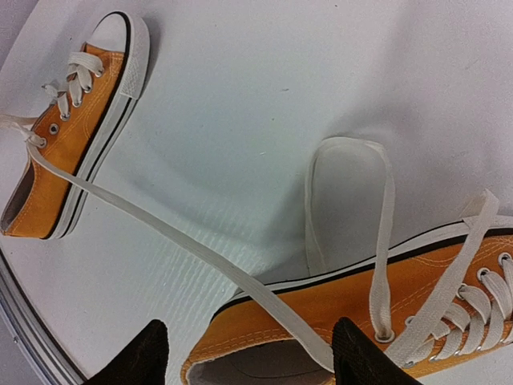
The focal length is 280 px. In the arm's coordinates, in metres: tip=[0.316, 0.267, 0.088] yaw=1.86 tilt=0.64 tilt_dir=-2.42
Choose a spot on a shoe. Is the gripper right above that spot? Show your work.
Shoe: pixel (81, 124)
Where the gripper would land: (278, 302)
Gap right in the picture ≈ -0.174 m
Gap up in the picture ≈ 0.124 m
Picture right, in the arm's axes = (cos(yaw), sin(yaw)) = (cos(1.86), sin(1.86)) = (-0.285, 0.958)
Picture up, in the arm's axes = (-sin(yaw), cos(yaw)) = (-0.958, -0.285)
Move = gap right × picture right + gap up × picture up = -0.174 × (-0.285, 0.958) + 0.124 × (-0.958, -0.285) = (-0.069, -0.202) m
Target = tip + move = (0.316, 0.267) + (-0.069, -0.202) = (0.247, 0.065) m
Length of the move = √((-0.069)² + (-0.202)²) = 0.213 m
Lined up (within 0.02 m)? 0.213 ≥ 0.02, so no
